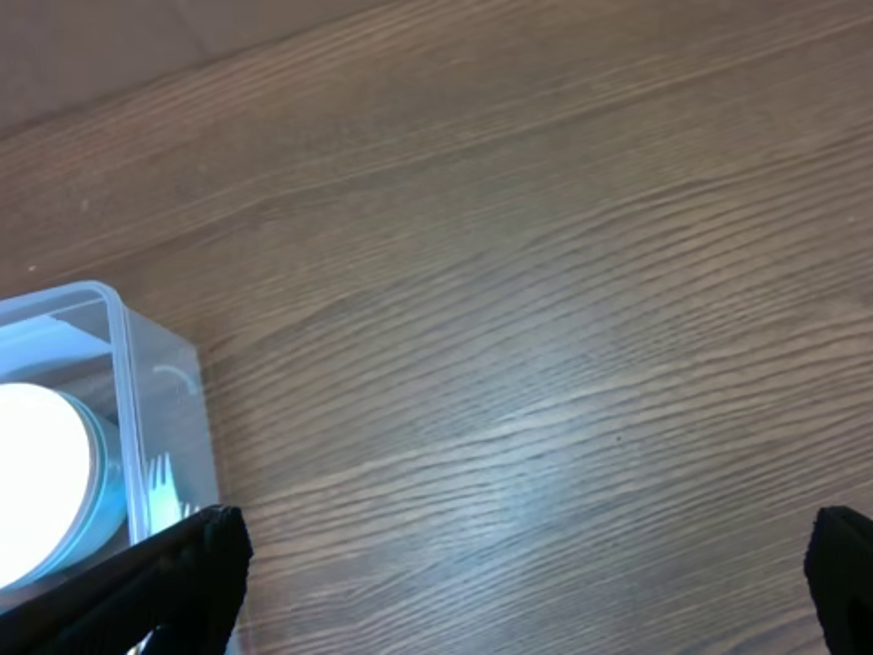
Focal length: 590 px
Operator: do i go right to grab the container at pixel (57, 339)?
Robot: no
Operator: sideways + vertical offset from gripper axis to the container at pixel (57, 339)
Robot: 11.6 in left and 3.6 in down.
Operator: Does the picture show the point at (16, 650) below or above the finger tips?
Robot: Below.
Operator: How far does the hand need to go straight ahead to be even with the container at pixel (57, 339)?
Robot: Approx. 10.3 in.
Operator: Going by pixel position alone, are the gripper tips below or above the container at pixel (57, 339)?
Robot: Below.
